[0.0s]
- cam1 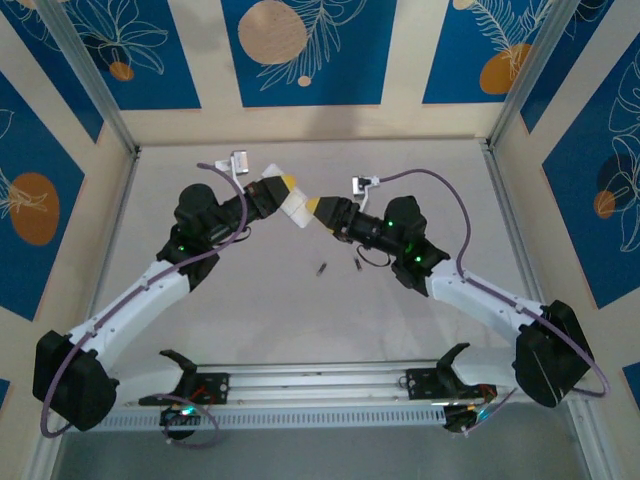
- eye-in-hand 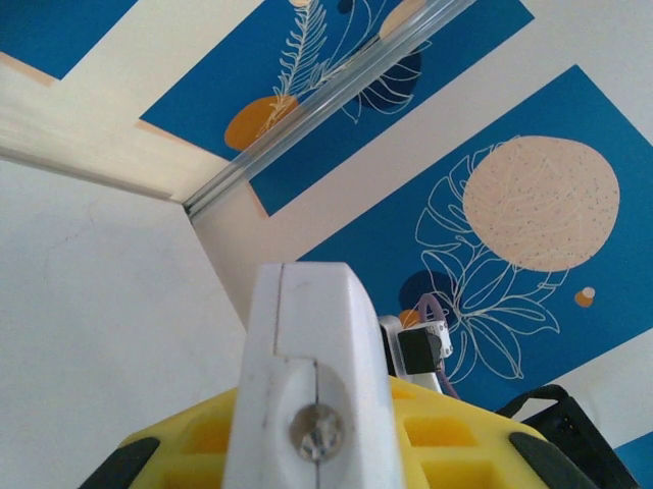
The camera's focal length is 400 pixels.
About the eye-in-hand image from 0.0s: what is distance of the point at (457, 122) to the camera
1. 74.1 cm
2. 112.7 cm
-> 1
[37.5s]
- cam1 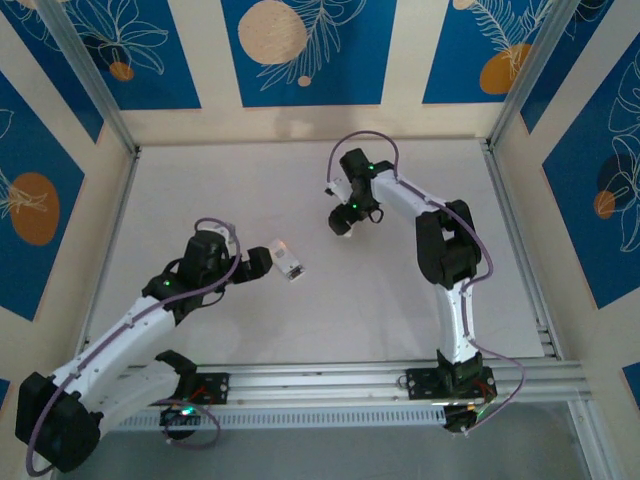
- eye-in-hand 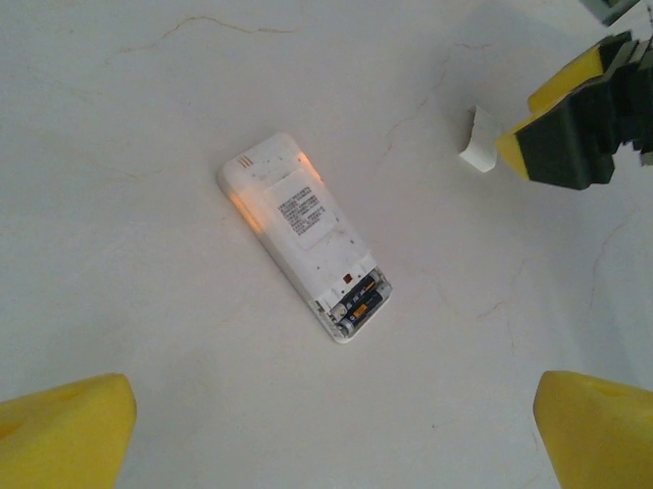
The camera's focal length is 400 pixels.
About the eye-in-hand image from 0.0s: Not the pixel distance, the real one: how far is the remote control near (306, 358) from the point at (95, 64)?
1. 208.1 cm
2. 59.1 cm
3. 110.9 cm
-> 2
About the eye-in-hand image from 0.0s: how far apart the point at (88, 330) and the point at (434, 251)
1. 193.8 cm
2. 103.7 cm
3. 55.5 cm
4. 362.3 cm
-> 3
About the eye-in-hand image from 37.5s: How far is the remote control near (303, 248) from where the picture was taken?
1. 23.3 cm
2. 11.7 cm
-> 1
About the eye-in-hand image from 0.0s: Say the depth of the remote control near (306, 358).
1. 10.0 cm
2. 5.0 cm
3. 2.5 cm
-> 2
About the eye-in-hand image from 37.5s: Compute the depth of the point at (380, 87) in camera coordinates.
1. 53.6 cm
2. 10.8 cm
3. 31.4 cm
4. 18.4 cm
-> 3
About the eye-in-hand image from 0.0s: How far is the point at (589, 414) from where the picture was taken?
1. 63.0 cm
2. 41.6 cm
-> 1
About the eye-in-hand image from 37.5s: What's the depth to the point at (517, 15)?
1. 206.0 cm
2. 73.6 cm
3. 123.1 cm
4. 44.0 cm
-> 4
